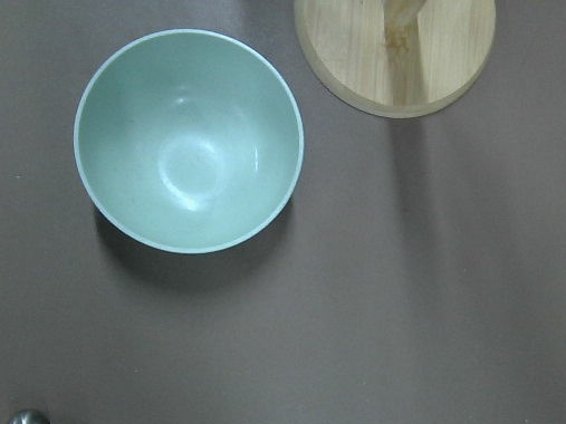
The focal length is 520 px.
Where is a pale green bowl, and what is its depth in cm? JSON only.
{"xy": [188, 138], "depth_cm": 35.0}
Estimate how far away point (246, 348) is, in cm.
35.8
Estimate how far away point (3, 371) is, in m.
0.341
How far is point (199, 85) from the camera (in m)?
0.337
